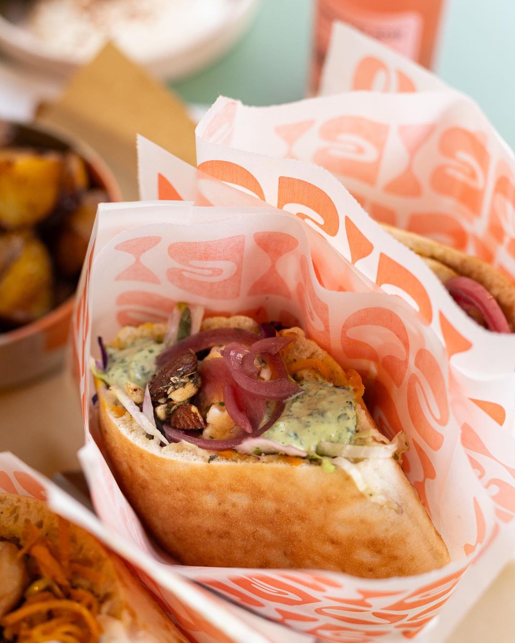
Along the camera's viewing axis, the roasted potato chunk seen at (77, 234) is 20.0in out.
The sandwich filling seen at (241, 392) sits 15.0in from the camera.
